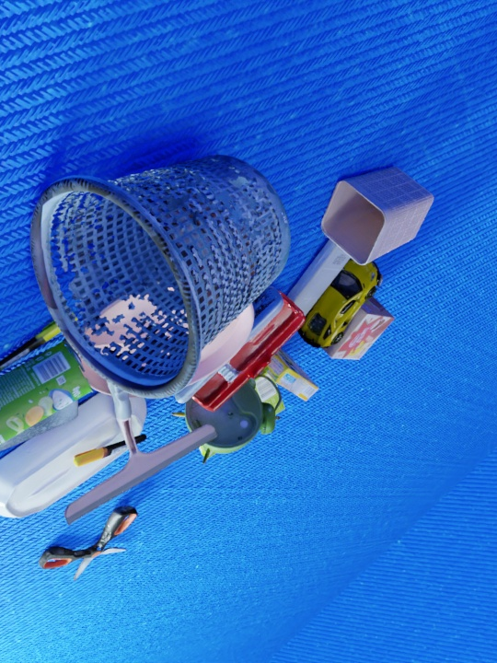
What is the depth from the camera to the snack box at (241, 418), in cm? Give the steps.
Edge pixels: (188, 428), (280, 392)
Real size parallel to the image plane ≈ 15.7 cm
Size in the image = sqrt((280 - 188)^2 + (428 - 392)^2) = 99 px
Focal length ≈ 840 px
Depth = focal length * real size / size in the image = 840 * 15.7 / 99 = 133.2 cm
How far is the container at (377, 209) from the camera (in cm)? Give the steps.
Edge pixels: (405, 173), (343, 251)
Real size parallel to the image plane ≈ 13.3 cm
Size in the image = sqrt((405 - 343)^2 + (251 - 173)^2) = 100 px
Depth = focal length * real size / size in the image = 840 * 13.3 / 100 = 111.7 cm
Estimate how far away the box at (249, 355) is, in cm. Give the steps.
Edge pixels: (290, 299), (199, 405)
Real size parallel to the image plane ≈ 19.4 cm
Size in the image = sqrt((290 - 199)^2 + (405 - 299)^2) = 140 px
Depth = focal length * real size / size in the image = 840 * 19.4 / 140 = 116.4 cm
